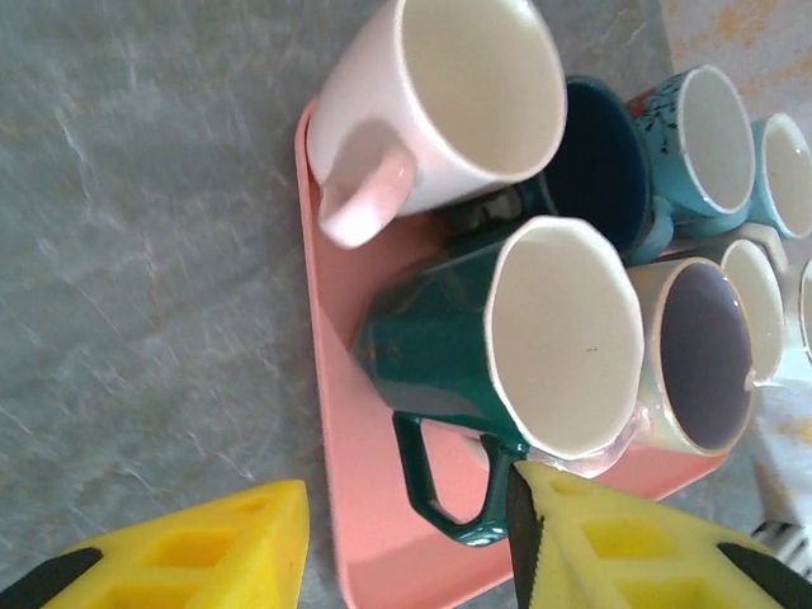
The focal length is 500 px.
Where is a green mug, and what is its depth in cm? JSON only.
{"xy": [534, 292], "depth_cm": 20.5}
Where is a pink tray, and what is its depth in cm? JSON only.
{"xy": [396, 563], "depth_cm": 25.1}
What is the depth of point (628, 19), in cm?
43.4
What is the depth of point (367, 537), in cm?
24.4
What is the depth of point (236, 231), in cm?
22.6
